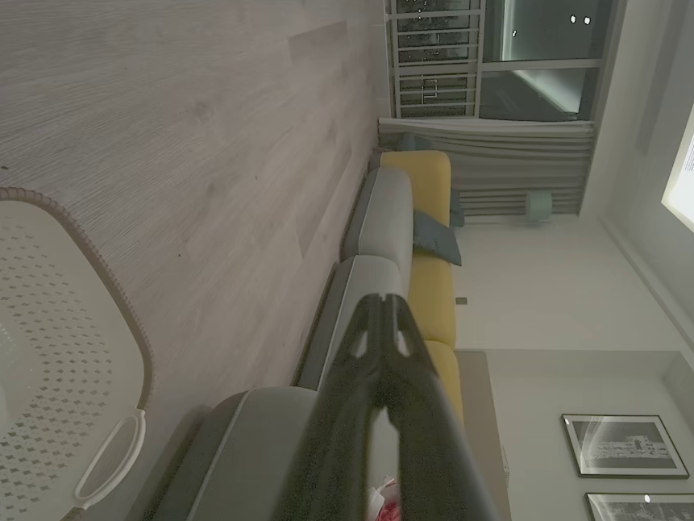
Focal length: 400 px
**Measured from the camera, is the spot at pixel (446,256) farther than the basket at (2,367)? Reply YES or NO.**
YES

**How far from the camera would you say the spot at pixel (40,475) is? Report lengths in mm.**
Its depth is about 439 mm.

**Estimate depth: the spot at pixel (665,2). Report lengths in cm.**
Approximately 306.1 cm.

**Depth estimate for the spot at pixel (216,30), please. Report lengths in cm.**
The depth is 96.4 cm.

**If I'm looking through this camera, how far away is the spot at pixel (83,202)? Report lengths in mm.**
About 607 mm from the camera.

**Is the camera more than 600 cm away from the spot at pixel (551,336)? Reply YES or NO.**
NO

